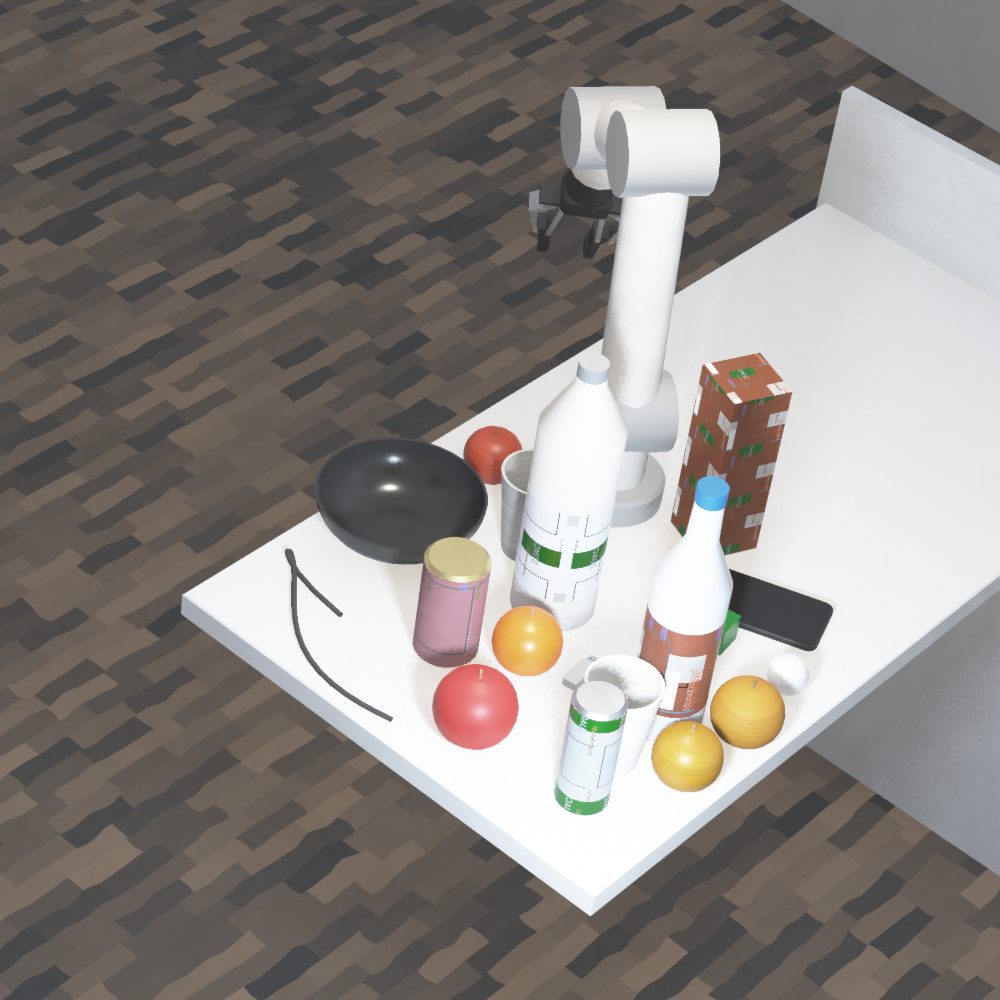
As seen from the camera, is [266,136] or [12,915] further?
[266,136]

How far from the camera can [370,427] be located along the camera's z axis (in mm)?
4514

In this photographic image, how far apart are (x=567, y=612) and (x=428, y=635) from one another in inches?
6.14

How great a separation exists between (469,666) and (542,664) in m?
0.100

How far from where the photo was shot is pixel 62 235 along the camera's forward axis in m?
4.799

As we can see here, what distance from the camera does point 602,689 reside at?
107.29 inches

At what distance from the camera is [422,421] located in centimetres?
454.0

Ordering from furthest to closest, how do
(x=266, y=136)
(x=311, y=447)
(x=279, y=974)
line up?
(x=266, y=136)
(x=311, y=447)
(x=279, y=974)

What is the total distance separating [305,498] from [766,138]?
4.435ft

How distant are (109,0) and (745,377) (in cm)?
268.7

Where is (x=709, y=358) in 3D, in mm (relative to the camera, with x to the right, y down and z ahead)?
(239, -162, 3361)

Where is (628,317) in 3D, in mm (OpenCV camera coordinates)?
(130, -185, 2979)

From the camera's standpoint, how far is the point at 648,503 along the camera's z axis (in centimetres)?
310.3

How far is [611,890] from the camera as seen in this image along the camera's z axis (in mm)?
2735

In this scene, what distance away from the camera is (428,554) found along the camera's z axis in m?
2.860

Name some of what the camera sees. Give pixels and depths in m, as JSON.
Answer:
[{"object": "plug", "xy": [578, 673], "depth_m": 2.920}]

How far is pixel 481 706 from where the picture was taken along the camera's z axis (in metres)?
2.785

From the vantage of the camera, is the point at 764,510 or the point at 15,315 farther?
the point at 15,315
